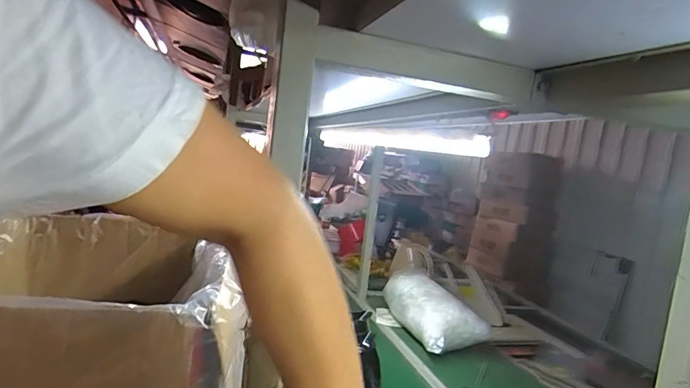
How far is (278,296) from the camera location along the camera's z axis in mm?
272

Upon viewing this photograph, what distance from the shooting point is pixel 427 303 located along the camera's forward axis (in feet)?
4.552

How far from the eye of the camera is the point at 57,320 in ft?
1.632

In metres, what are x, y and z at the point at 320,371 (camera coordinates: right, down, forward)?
(-0.016, 0.117, 0.281)

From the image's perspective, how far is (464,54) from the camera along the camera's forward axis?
0.403m

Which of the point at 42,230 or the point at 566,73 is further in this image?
the point at 42,230

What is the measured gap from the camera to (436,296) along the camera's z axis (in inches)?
55.44

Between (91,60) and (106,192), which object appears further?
(106,192)

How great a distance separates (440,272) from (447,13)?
198.1 cm

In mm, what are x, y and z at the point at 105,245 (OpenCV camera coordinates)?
(-608, 131, 1078)

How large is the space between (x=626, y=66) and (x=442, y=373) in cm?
109.0

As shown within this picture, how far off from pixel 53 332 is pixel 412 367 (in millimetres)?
990

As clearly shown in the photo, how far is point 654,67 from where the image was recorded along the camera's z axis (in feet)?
1.071

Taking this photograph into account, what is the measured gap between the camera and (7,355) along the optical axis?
1.564 feet

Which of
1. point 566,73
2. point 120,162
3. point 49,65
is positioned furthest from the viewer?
point 566,73

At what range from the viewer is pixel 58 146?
19.7 centimetres

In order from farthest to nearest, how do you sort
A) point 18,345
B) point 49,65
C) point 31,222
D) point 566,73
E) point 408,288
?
point 408,288 → point 31,222 → point 18,345 → point 566,73 → point 49,65

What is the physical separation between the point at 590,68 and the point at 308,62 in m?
0.250

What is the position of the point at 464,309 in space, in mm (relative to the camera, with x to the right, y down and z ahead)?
(387, 375, 1380)

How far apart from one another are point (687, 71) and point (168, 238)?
108.1cm

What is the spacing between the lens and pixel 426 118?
708mm

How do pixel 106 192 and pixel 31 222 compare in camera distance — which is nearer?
pixel 106 192

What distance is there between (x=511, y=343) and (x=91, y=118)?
1.888 m
